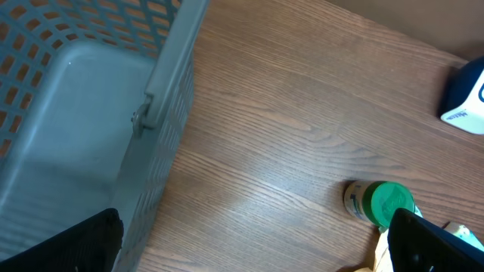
Q1. Moving sideways, through which edge could the basket at (x=96, y=89) leave the frame after the shorter trip: right or left?
A1. left

Q2. Which half of a non-mirrored copy of this photo contains the part of the basket at (x=96, y=89), left or right?
A2. left

Q3. Seen from the wrist camera, should the robot steer its gripper right or left to approach the green-lidded jar at (x=373, y=197)?
A3. right

